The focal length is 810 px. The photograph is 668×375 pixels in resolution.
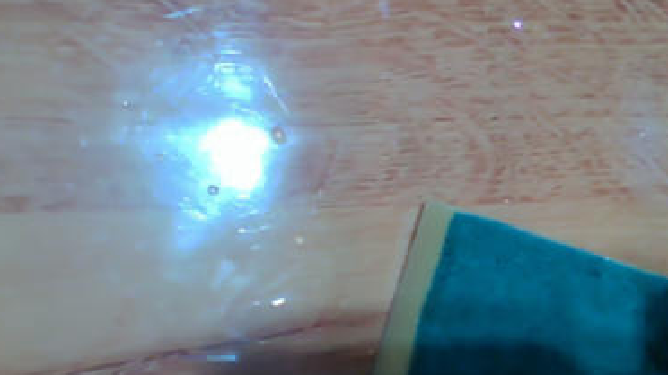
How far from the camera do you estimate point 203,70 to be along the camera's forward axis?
0.230 m

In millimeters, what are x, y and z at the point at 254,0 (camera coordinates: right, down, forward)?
(-23, -53, 234)

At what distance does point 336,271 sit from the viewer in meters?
0.230

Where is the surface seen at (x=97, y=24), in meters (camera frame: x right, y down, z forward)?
(-0.066, -0.045, 0.227)

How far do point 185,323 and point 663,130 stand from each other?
15.1 cm

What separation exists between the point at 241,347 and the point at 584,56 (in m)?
0.131

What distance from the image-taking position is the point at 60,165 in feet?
0.730

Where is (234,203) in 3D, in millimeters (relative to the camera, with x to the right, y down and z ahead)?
(-28, 5, 228)

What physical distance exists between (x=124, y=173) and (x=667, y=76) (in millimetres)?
161

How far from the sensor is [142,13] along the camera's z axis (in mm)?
229

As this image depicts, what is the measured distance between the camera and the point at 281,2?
0.235 meters

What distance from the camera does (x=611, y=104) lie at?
245 mm

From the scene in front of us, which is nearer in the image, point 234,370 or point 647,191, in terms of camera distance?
point 234,370

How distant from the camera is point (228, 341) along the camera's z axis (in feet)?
0.737

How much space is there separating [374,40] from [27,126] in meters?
0.100

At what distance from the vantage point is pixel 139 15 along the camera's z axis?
0.751ft

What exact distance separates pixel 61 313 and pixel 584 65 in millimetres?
166

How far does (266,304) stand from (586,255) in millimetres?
92

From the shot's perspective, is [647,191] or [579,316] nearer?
[579,316]

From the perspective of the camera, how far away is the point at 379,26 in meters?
0.238
